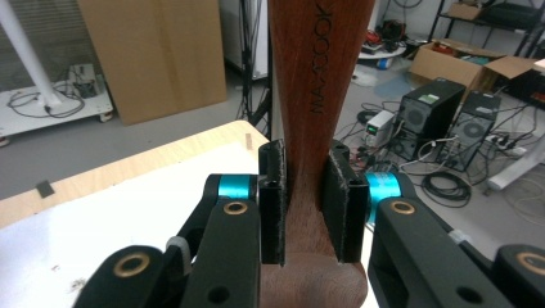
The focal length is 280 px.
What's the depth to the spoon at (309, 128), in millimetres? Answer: 79 mm
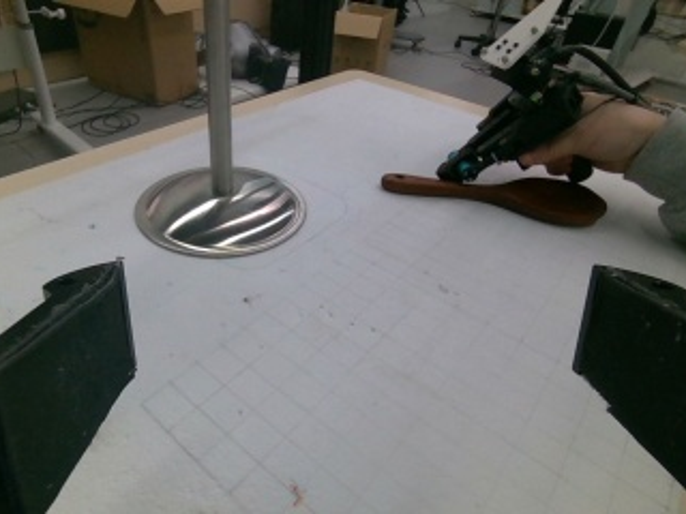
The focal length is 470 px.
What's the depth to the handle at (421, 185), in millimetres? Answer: 460 mm
